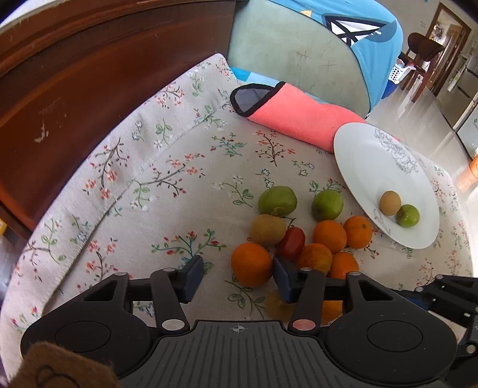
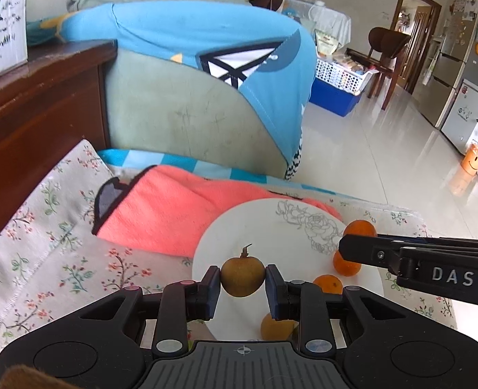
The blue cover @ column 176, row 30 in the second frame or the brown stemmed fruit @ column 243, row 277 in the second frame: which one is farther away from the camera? the blue cover
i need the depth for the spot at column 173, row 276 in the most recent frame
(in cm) 23.8 centimetres
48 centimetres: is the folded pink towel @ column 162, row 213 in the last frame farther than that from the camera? no
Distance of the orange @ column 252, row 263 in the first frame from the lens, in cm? 15.0 centimetres
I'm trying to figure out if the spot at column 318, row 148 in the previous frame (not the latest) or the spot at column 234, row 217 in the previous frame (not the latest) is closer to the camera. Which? the spot at column 234, row 217 in the previous frame (not the latest)
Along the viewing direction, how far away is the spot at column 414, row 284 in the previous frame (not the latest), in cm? 18.4 centimetres
